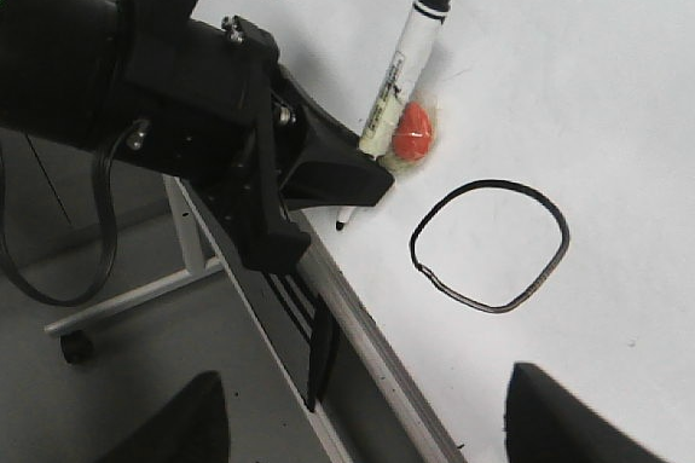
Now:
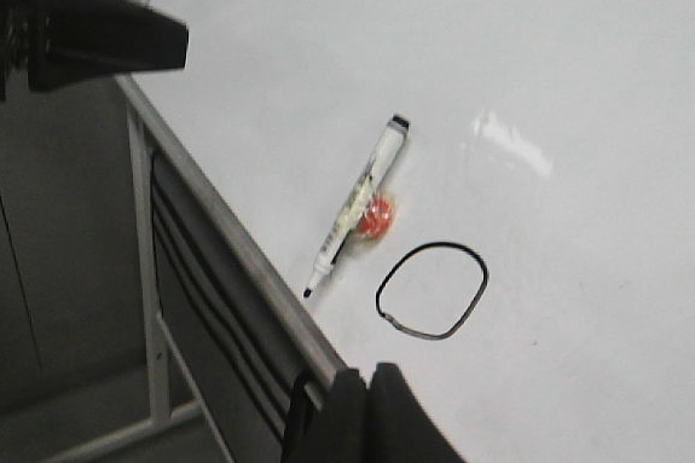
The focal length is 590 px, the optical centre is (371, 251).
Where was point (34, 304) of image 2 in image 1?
[46, 159]
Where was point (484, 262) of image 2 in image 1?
[563, 219]
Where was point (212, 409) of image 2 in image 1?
[239, 282]
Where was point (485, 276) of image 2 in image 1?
[564, 238]
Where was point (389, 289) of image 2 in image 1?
[428, 235]
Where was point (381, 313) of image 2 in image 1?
[417, 265]
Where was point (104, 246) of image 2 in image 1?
hidden
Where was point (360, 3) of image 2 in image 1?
out of view
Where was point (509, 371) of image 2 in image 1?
[590, 373]
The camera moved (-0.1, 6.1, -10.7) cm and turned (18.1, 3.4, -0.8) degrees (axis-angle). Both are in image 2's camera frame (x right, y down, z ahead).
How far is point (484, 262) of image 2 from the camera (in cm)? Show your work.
Match in image 1: (563, 219)
Lens distortion: small
Corrected for the turn = (563, 219) rotated by (-18.1, -3.4, 0.8) degrees = (530, 411)
Parallax in y = 411 - 262 = 149 px
Pixels from centre = 411 - 251 = 160 px
Depth = (focal length · move down - pixels from centre · move ahead) / parallax = (590 · 6.1 - 160 · (-10.7)) / 149 = (3599 - (-1712)) / 149 = 5311 / 149 = 35.6 cm
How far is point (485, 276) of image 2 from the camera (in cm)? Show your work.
Match in image 1: (564, 238)
Lens distortion: small
Corrected for the turn = (564, 238) rotated by (-18.1, -3.4, 0.8) degrees = (532, 431)
Parallax in y = 431 - 276 = 155 px
Pixels from centre = 431 - 251 = 180 px
Depth = (focal length · move down - pixels from centre · move ahead) / parallax = (590 · 6.1 - 180 · (-10.7)) / 155 = (3599 - (-1926)) / 155 = 5525 / 155 = 35.6 cm
